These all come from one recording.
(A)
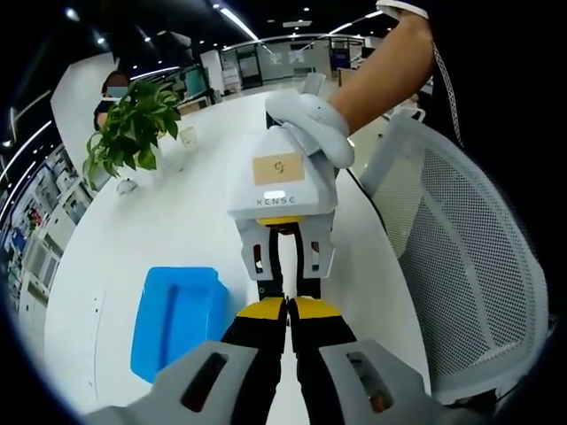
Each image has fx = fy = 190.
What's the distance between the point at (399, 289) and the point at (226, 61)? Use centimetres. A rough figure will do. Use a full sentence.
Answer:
Measured point to point, the point at (399, 289) and the point at (226, 61) are 627 cm apart.
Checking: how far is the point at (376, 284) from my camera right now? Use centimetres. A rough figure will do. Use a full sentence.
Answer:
The image puts the point at (376, 284) at a depth of 22 cm.
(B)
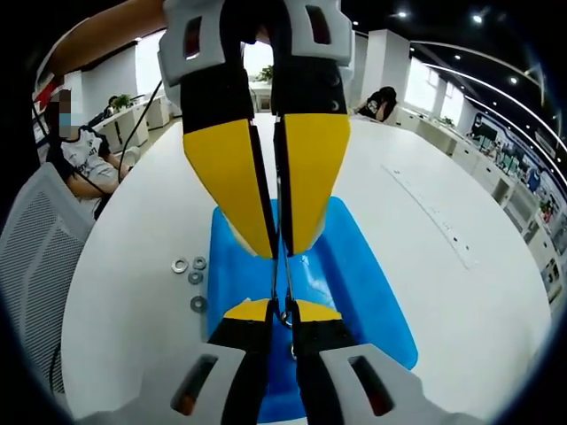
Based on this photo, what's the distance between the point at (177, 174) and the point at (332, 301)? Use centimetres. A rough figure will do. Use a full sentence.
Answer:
A straight line from the point at (177, 174) to the point at (332, 301) would be 32 cm long.
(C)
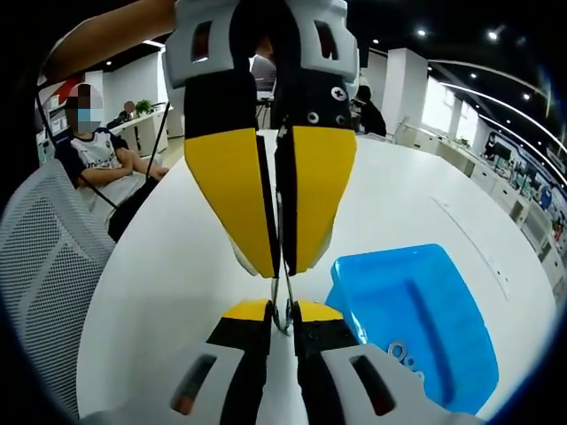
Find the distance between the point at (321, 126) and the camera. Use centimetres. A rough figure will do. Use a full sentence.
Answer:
The point at (321, 126) lies at roughly 5 cm from the camera.
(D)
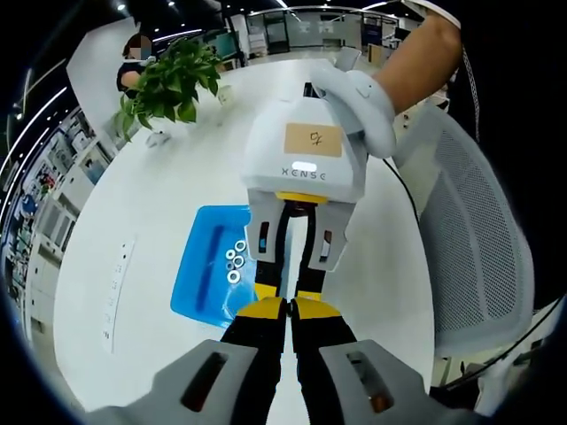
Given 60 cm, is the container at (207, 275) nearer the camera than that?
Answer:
yes
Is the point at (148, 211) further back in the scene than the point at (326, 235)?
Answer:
yes
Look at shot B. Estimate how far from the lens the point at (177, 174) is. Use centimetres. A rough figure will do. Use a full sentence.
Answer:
The point at (177, 174) has a depth from the camera of 29 cm.
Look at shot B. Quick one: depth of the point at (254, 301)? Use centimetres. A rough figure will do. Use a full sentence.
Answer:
The image puts the point at (254, 301) at a depth of 10 cm.
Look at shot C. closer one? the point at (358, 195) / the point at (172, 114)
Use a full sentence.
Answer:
Looking at the point at (358, 195) and the point at (172, 114), the camera sits closer to the point at (358, 195).
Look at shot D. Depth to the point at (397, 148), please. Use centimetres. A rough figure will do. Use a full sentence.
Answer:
The range from the camera to the point at (397, 148) is 36 cm.
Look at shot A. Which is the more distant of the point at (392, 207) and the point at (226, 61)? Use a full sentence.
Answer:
Ranking the point at (392, 207) and the point at (226, 61) by depth, the farther comes out as the point at (226, 61).
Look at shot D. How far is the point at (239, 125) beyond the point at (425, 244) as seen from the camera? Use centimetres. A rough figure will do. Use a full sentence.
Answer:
From the viewpoint, the point at (239, 125) is farther than the point at (425, 244) by approximately 23 cm.
